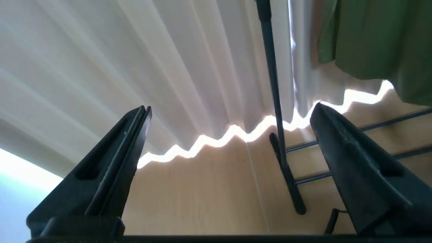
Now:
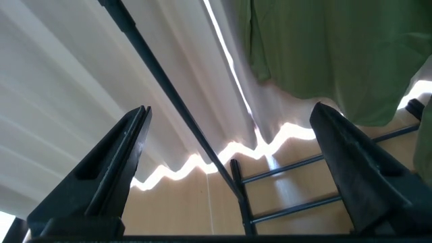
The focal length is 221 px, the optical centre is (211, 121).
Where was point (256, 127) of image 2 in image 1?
[295, 103]
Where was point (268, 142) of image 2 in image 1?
[303, 116]
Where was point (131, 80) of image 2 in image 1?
[203, 56]
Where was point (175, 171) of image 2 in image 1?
[217, 138]
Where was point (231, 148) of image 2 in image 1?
[267, 121]
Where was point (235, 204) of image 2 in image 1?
[276, 168]
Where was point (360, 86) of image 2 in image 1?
[425, 69]
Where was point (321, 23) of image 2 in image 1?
[406, 19]
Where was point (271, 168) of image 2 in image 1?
[307, 140]
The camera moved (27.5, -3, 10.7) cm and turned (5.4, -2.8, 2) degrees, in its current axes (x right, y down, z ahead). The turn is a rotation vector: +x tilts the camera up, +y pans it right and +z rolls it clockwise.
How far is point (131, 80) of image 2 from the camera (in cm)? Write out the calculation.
Same point in image 1: (203, 56)
Lens distortion: small
With the camera's turn undone = (203, 56) rotated by (-5.4, 2.8, -2) degrees = (212, 78)
Disparity in x = 212 - 131 = 81 px
Pixels from centre = 212 - 211 = 1 px
Depth = (focal length × move right - pixels from centre × move ahead) / disparity = (221 × 27.5 - 1 × 10.7) / 81 = (6077.5 - 10.7) / 81 = 6066.8 / 81 = 74.9 cm
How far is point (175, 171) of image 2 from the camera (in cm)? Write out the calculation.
Same point in image 1: (217, 138)
Lens distortion: small
With the camera's turn undone = (217, 138) rotated by (-5.4, 2.8, -2) degrees = (229, 159)
Disparity in x = 229 - 175 = 54 px
Pixels from centre = 229 - 211 = 18 px
Depth = (focal length × move right - pixels from centre × move ahead) / disparity = (221 × 27.5 - 18 × 10.7) / 54 = (6077.5 - 192.6) / 54 = 5884.9 / 54 = 109.0 cm
